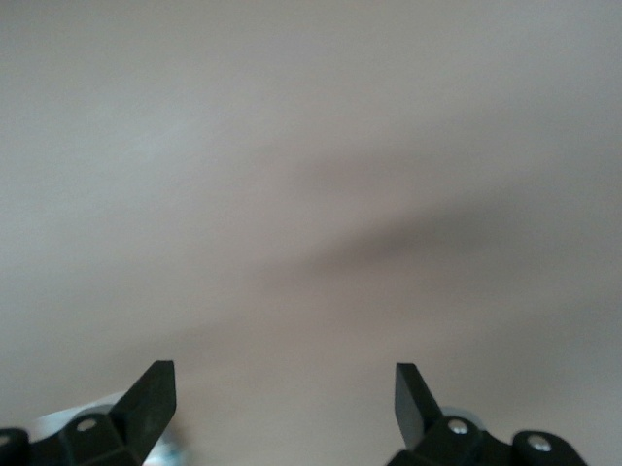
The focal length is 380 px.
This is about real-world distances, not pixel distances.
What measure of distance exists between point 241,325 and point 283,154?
6.35 inches

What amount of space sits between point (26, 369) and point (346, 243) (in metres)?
0.330

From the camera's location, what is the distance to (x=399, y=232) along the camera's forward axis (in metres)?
0.333

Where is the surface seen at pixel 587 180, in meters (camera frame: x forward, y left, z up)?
(0.325, -0.240, 0.048)

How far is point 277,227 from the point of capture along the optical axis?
1.079 ft

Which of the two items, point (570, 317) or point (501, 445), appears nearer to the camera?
point (501, 445)

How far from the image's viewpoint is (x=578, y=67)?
304 millimetres

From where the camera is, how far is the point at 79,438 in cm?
10.0

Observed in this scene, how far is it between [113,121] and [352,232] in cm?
21.9

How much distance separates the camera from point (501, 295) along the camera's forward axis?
348 mm

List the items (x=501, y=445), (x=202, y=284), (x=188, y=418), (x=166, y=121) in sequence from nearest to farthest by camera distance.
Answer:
(x=501, y=445) → (x=166, y=121) → (x=202, y=284) → (x=188, y=418)

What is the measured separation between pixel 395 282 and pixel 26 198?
330mm

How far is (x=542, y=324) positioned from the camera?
356 mm

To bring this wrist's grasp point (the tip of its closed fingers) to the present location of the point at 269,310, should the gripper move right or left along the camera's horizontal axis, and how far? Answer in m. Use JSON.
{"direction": "left", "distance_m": 0.029}

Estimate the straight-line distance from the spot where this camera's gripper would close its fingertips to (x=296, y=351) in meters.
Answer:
0.201

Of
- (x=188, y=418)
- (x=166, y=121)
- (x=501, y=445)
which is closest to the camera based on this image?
(x=501, y=445)

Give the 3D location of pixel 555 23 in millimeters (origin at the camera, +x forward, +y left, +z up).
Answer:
(296, -192, 168)

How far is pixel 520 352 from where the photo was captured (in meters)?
0.363

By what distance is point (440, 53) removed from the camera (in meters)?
0.299

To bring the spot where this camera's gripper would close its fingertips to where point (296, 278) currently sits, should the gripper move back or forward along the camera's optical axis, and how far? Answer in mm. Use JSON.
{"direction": "forward", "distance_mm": 176}

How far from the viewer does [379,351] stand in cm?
35.9

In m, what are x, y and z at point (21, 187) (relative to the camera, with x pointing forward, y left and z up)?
(0.317, 0.248, 0.040)

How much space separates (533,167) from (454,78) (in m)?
0.104

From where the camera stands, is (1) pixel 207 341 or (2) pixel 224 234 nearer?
(2) pixel 224 234

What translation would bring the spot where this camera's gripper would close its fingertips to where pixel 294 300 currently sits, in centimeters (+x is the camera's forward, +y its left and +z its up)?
(18.2, 0.6, -0.1)

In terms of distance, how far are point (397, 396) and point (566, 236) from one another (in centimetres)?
28.0

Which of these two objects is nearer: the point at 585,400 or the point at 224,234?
the point at 224,234
